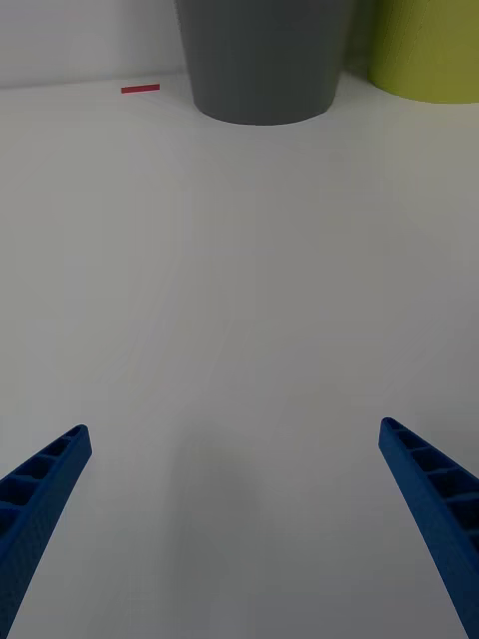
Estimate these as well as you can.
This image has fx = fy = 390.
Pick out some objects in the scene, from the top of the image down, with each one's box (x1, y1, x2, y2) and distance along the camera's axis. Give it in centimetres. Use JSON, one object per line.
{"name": "dark gray pot", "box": [177, 0, 354, 125], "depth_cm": 34.3}
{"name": "red strip", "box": [121, 84, 160, 94], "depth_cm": 46.1}

